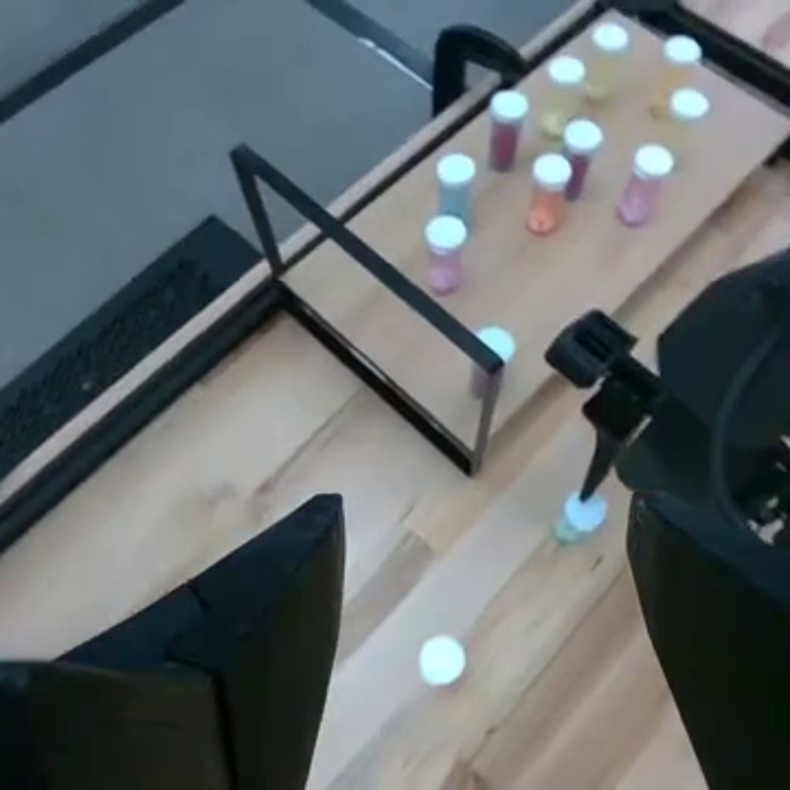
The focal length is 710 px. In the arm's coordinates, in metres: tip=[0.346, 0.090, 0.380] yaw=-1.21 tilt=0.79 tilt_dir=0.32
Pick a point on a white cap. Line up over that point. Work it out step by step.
White cap: at (442, 650)
Where the gripper would land: (416, 687)
Gap right in the picture ≈ 0.013 m
Gap up in the picture ≈ 0.017 m
Picture right, in the arm's axes = (cos(yaw), sin(yaw)) = (cos(-1.21), sin(-1.21)) = (0.353, -0.936)
Picture up, in the arm's axes = (-sin(yaw), cos(yaw)) = (0.936, 0.353)
Move = gap right × picture right + gap up × picture up = 0.013 × (0.353, -0.936) + 0.017 × (0.936, 0.353) = (0.021, -0.006) m
New position = tip + move = (0.346, 0.090) + (0.021, -0.006) = (0.367, 0.084) m
Distance to move = √(0.021² + (-0.006)²) = 0.022 m
Already lined up (within 0.02 m)? 0.022 ≥ 0.02, so no
